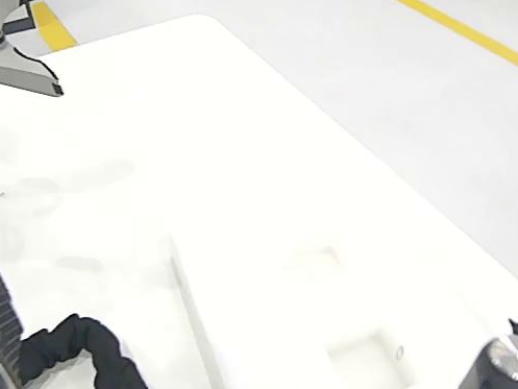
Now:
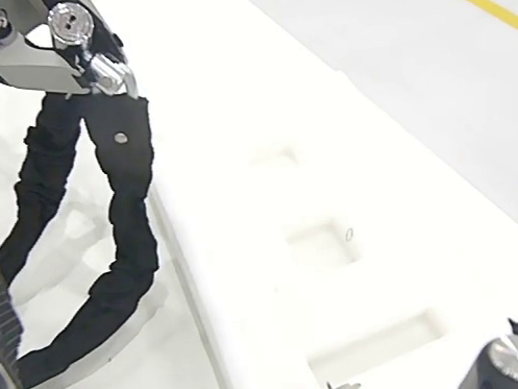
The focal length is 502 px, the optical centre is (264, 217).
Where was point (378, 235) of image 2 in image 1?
[424, 353]
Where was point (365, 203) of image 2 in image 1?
[409, 315]
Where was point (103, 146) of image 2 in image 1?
moved
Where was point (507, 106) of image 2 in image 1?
out of view
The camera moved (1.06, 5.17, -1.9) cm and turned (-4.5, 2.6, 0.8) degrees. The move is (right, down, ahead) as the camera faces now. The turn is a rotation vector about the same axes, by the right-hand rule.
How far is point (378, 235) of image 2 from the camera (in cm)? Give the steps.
In image 1: (424, 353)
Lens distortion: small
Corrected for the turn = (424, 353) rotated by (4.5, -2.6, -0.8) degrees = (398, 308)
Shift in y = 308 - 235 = 73 px
Pixels from centre = 308 - 217 = 91 px
Depth = (focal length * move down - pixels from centre * move ahead) / shift = (502 * 5.17 - 91 * (-1.9)) / 73 = (2595.34 - (-172.9)) / 73 = 2768.24 / 73 = 37.9 cm
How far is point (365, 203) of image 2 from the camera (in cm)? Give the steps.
In image 1: (409, 315)
Lens distortion: small
Corrected for the turn = (409, 315) rotated by (4.5, -2.6, -0.8) degrees = (384, 272)
Shift in y = 272 - 203 = 69 px
Pixels from centre = 272 - 217 = 55 px
Depth = (focal length * move down - pixels from centre * move ahead) / shift = (502 * 5.17 - 55 * (-1.9)) / 69 = (2595.34 - (-104.5)) / 69 = 2699.84 / 69 = 39.1 cm
